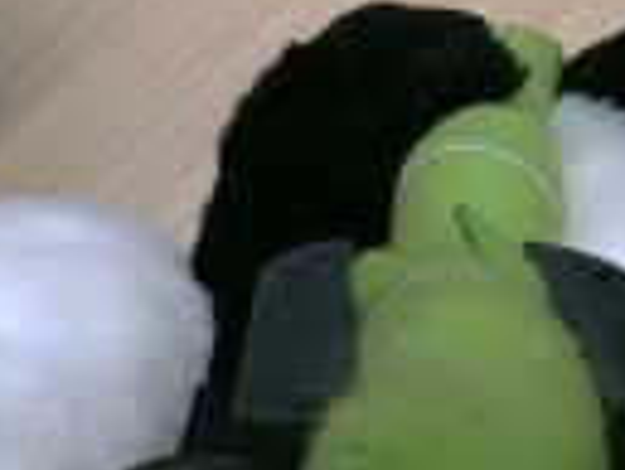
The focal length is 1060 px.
In the comparison between the spot at pixel (244, 41) and the spot at pixel (549, 288), the closer to the camera is the spot at pixel (549, 288).
From the spot at pixel (201, 75) to the spot at pixel (215, 60) it is 8 millimetres.
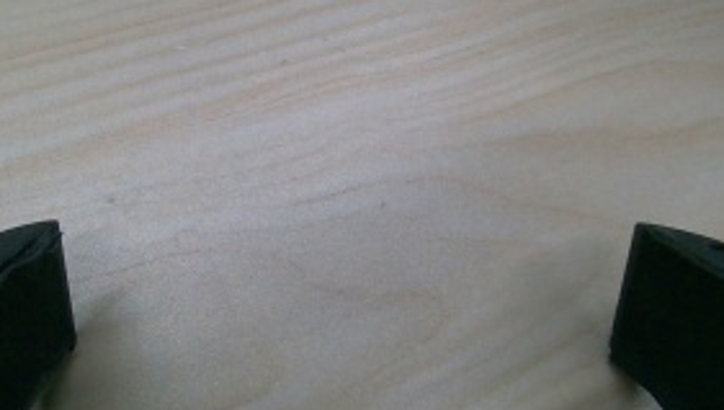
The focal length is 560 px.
From the spot at pixel (658, 290) to the spot at pixel (480, 130) it is 49 millimetres.
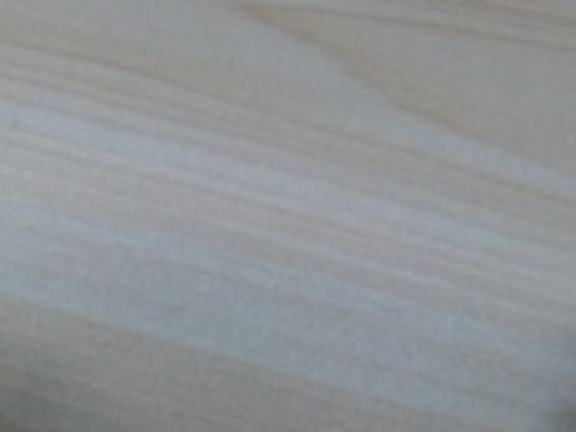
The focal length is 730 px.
From the spot at pixel (520, 202) to the spot at pixel (514, 326) it is 23 millimetres.
